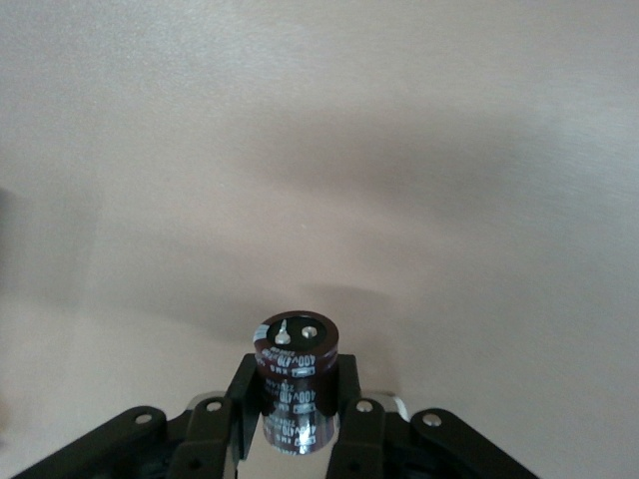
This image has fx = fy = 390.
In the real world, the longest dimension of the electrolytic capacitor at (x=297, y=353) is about 5.3cm.
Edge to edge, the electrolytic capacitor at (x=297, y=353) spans 2.7cm.
